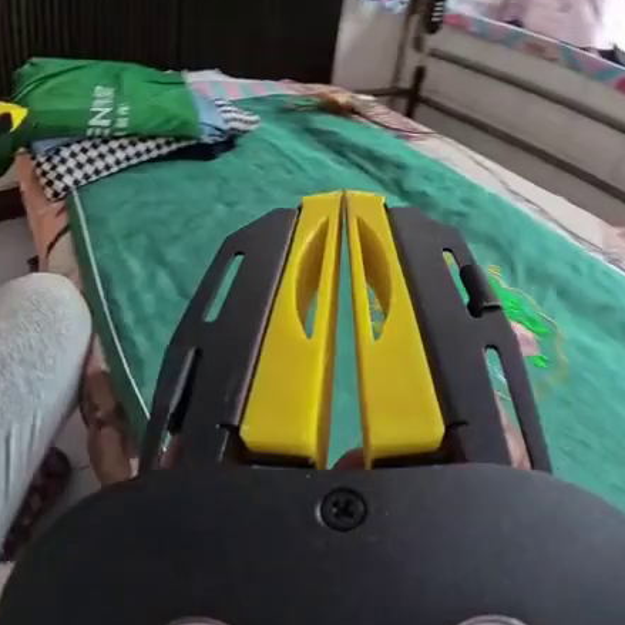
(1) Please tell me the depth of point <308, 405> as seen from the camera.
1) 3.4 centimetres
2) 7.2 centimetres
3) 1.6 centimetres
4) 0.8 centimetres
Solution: 2) 7.2 centimetres
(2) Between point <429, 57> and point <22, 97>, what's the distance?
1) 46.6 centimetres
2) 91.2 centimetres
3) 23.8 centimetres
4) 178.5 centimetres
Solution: 4) 178.5 centimetres
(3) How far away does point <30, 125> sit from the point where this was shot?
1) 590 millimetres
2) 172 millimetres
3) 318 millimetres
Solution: 1) 590 millimetres
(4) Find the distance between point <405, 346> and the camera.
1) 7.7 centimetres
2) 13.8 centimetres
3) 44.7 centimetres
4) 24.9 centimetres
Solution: 1) 7.7 centimetres
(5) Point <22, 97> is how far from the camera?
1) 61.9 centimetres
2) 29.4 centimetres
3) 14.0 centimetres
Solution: 1) 61.9 centimetres
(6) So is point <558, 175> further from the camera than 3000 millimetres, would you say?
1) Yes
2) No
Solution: 2) No
